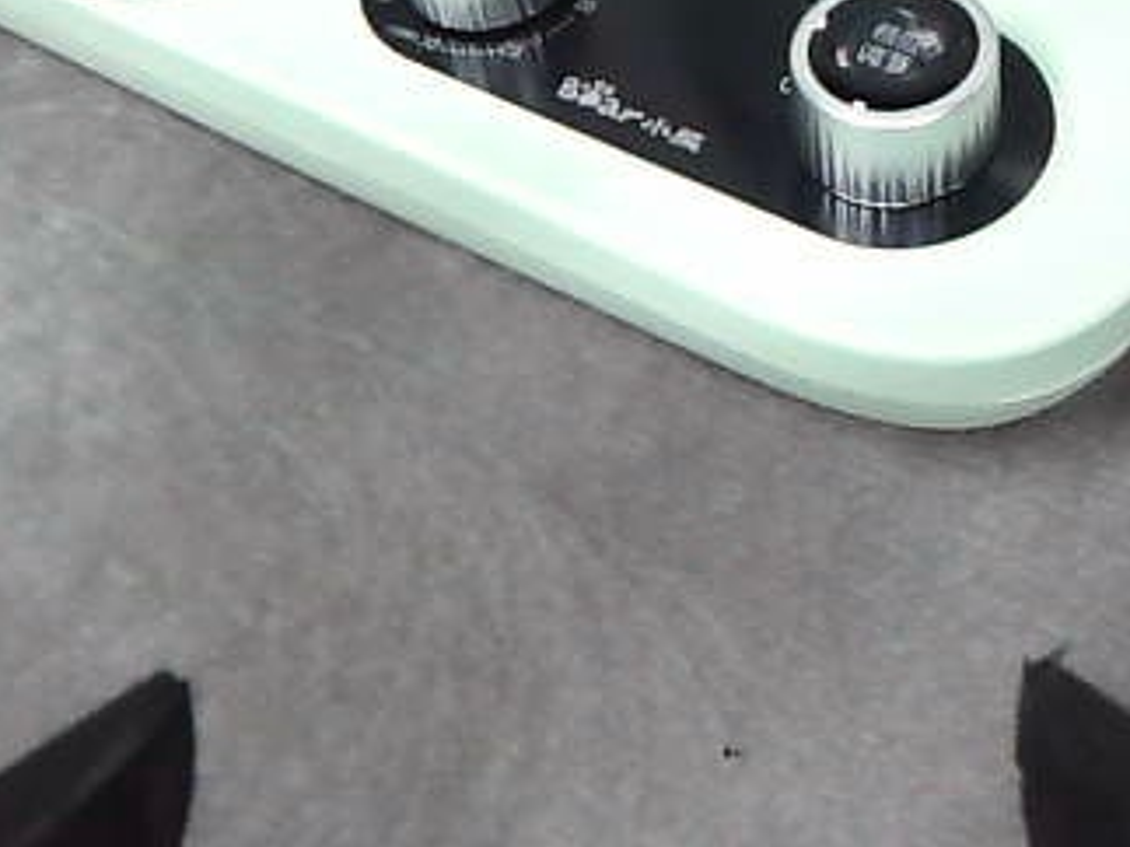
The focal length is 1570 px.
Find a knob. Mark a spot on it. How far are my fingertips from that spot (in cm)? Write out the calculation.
Where the fingertips would meet: at (614, 720), depth ≈ 12.3 cm
Knob: at (897, 57), depth ≈ 24.9 cm
Ahead = object depth − fingertip depth = 24.9 − 12.3 = 12.6 cm
Right of the fingertips ≈ 4.6 cm
Down from the fingertips ≈ -7.4 cm
Distance = √(ahead² + right² + down²) = √(12.6² + 4.6² + (-7.4)²) = 15.3 cm
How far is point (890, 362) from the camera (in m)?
0.246
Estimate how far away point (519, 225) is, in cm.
27.8
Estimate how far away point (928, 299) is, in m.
0.247
